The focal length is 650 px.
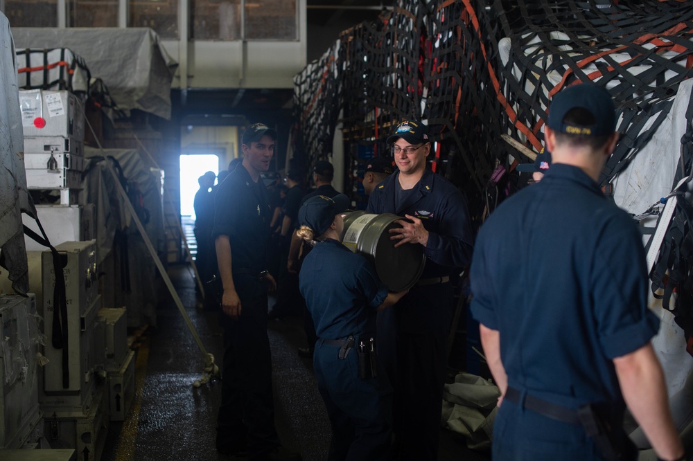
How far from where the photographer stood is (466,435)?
4422mm

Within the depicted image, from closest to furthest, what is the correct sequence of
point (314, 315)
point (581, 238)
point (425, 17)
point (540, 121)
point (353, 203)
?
point (581, 238), point (314, 315), point (540, 121), point (425, 17), point (353, 203)

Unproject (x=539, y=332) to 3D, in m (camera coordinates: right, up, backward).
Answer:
(0.56, -0.30, -1.90)

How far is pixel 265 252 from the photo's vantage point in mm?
4363

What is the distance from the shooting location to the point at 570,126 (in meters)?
1.90

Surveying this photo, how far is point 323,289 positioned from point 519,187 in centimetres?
188

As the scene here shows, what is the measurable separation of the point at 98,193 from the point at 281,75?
22.5ft

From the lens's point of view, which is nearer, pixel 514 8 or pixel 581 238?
pixel 581 238

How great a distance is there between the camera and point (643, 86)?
3.70 m

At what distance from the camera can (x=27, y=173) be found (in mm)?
6199

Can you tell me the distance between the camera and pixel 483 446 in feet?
14.1

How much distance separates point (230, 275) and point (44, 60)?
493cm

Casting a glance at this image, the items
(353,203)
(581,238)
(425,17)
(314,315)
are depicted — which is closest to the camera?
(581,238)

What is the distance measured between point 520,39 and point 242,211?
7.58ft

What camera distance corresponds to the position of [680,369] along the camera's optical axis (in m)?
3.18

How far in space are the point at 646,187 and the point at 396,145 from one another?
1395 mm

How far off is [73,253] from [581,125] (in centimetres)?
315

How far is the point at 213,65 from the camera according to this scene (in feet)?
43.4

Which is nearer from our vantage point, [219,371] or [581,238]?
[581,238]

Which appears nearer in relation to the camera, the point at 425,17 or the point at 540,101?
the point at 540,101

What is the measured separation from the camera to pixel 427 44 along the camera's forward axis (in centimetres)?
556

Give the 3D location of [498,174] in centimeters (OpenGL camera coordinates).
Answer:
(105, 39, -452)

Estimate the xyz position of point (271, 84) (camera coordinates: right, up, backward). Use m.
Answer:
(-1.53, 2.96, -13.24)
